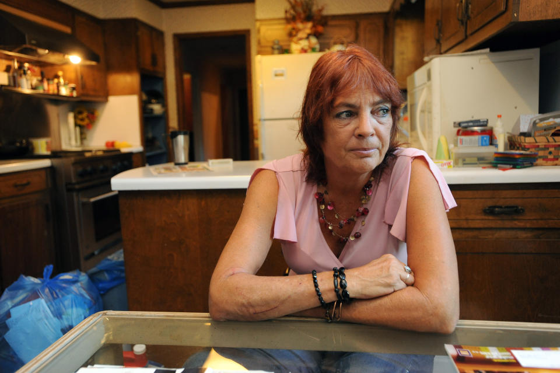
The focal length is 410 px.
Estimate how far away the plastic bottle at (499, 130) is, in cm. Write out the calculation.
Opposite edges: (498, 114), (500, 151)
True size ≈ 17.8 cm
Size in the image = √((500 − 498)² + (151 − 114)²) = 37 px
Depth = focal length × true size ÷ size in the image = 410 × 17.8 ÷ 37 = 197.2 cm
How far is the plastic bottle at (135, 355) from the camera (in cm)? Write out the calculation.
Opposite edges: (122, 355), (146, 355)
True size ≈ 4.4 cm
Size in the image = 146 − 122 = 24 px
Depth = focal length × true size ÷ size in the image = 410 × 4.4 ÷ 24 = 75.2 cm
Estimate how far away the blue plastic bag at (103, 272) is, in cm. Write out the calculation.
Opposite edges: (87, 274), (123, 252)
True size ≈ 20.9 cm
Size in the image = √((123 − 87)² + (274 − 252)²) = 42 px
Depth = focal length × true size ÷ size in the image = 410 × 20.9 ÷ 42 = 204.0 cm
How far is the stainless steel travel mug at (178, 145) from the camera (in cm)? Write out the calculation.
Opposite edges: (179, 130), (180, 165)
True size ≈ 19.6 cm
Size in the image = √((180 − 179)² + (165 − 130)²) = 35 px
Depth = focal length × true size ÷ size in the image = 410 × 19.6 ÷ 35 = 229.6 cm
